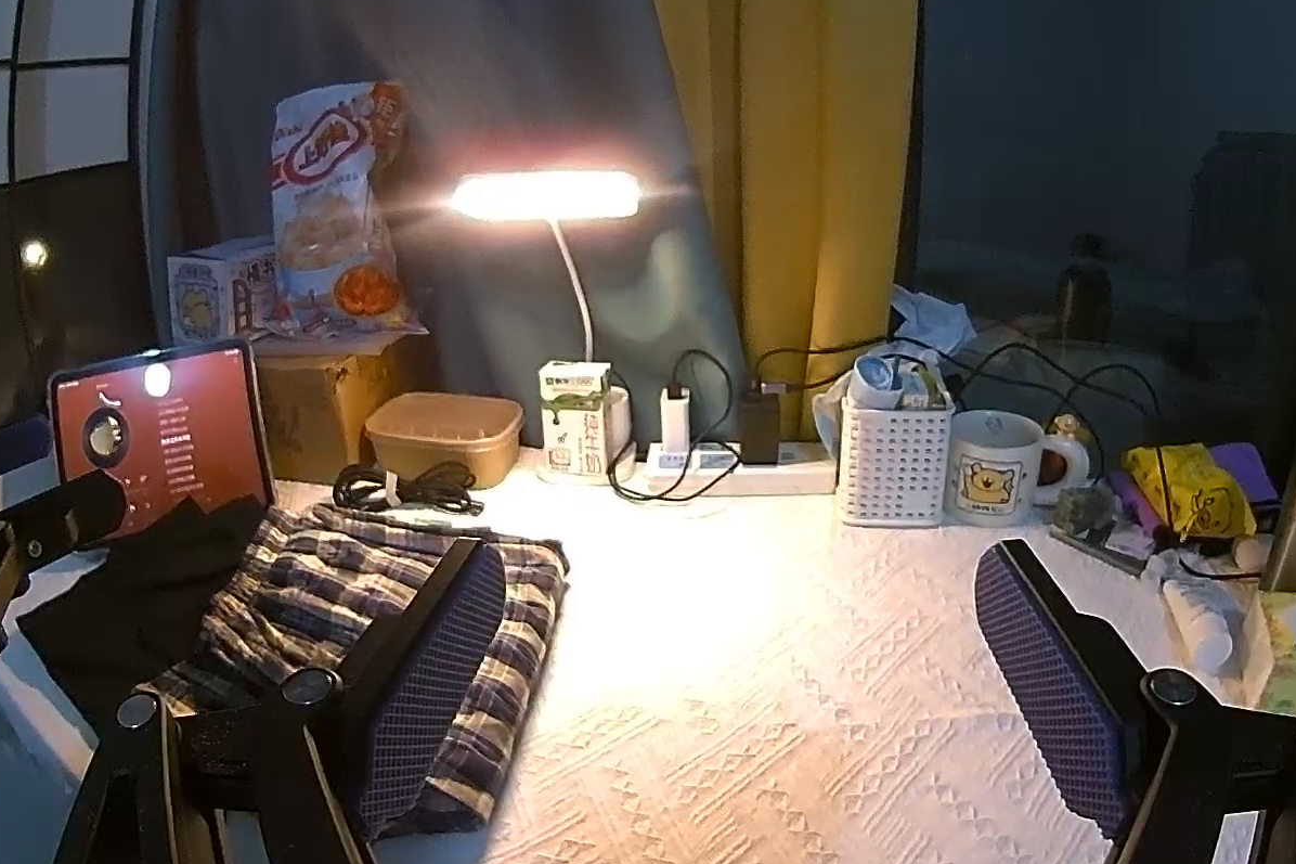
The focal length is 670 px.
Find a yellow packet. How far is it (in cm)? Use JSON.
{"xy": [1207, 499], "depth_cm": 46.8}
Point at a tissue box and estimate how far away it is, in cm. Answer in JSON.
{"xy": [1267, 680], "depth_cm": 28.6}
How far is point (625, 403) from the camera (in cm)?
69.1
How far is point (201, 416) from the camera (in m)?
0.477
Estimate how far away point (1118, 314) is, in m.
0.686
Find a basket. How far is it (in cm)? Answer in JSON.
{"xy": [894, 455], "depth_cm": 56.4}
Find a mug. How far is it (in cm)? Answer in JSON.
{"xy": [996, 450], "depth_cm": 55.6}
